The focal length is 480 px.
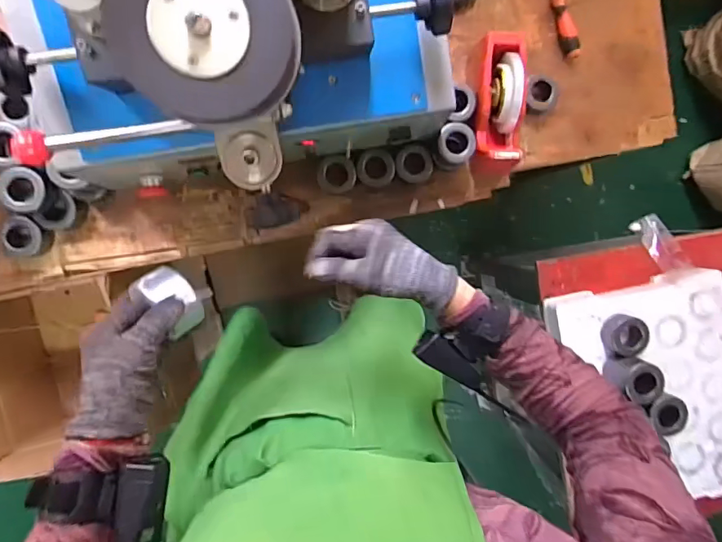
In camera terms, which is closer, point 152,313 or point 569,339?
point 152,313

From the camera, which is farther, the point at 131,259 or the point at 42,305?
the point at 42,305

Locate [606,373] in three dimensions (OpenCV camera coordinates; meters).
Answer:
(0.386, 0.161, 0.721)

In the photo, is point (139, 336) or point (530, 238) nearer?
point (139, 336)

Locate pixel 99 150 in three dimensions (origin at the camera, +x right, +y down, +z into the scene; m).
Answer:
(-0.302, -0.140, 0.586)

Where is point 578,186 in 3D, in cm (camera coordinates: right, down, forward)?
(69.9, -27.0, 148.1)

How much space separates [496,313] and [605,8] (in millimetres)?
685

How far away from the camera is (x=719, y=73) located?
51.29 inches

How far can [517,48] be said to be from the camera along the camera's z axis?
683 mm

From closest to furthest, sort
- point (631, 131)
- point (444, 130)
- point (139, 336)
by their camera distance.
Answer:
point (139, 336)
point (444, 130)
point (631, 131)

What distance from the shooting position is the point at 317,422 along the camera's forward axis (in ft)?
1.64

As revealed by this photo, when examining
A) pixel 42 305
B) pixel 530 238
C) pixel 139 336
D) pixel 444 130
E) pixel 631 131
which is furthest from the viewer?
pixel 530 238

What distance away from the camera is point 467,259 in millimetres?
1341

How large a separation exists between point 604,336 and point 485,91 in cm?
42.3

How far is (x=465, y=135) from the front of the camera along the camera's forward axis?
74.0 cm

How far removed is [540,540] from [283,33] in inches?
15.36

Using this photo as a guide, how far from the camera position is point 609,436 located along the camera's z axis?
37.3cm

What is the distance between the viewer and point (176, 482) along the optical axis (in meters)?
0.55

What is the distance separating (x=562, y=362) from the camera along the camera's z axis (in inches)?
16.72

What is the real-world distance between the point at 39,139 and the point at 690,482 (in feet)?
3.36

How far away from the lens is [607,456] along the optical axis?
0.35 m

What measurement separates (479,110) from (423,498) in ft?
1.92

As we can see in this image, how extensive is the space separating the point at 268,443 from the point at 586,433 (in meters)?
0.30
